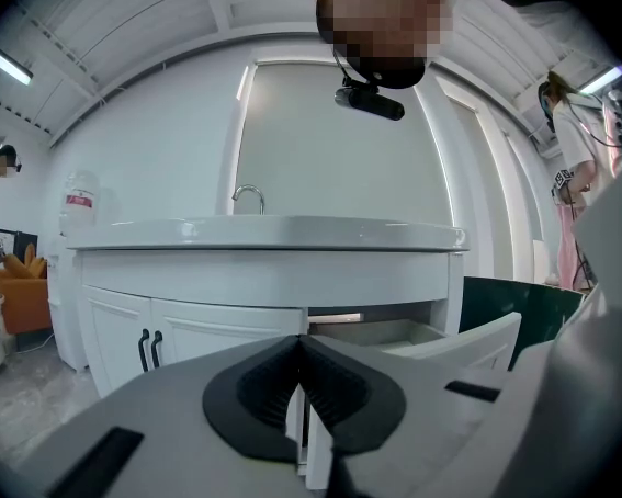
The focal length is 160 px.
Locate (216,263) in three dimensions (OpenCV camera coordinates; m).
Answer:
(-0.152, 0.023, 0.241)

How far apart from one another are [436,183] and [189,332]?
1.509 meters

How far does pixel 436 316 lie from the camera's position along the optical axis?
11.54 inches

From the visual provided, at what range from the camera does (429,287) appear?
0.272 metres

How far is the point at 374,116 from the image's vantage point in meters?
1.029

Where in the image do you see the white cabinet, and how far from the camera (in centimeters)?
(201, 330), 22.8 centimeters

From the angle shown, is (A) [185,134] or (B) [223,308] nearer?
(B) [223,308]

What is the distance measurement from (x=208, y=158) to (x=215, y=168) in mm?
86

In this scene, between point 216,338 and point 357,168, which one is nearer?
point 216,338

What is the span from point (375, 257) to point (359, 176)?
86.2cm

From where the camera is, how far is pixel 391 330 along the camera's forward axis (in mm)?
333

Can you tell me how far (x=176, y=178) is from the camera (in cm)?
71.2

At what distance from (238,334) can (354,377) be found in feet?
0.788

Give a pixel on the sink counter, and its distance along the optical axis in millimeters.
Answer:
[267,234], 236 millimeters

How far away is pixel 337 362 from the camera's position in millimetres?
67

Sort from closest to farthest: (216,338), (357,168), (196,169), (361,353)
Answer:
1. (361,353)
2. (216,338)
3. (196,169)
4. (357,168)

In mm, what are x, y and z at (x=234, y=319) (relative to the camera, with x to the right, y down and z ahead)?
(-123, 114, 236)

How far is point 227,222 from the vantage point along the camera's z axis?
229 millimetres

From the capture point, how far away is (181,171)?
718 mm
